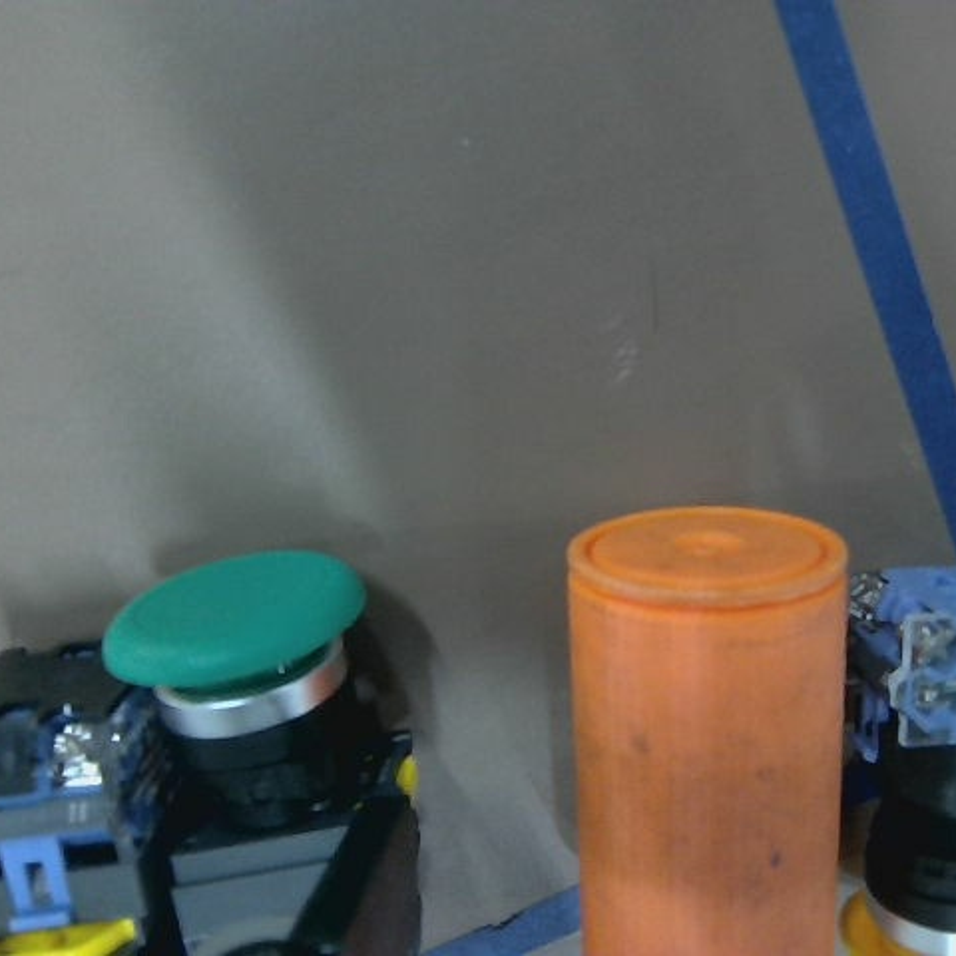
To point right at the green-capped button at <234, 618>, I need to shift 2.9 inches to the left and 1.5 inches up.
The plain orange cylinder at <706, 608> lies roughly 1.8 inches from the fingertips.
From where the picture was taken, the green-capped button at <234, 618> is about 5.8 inches away.
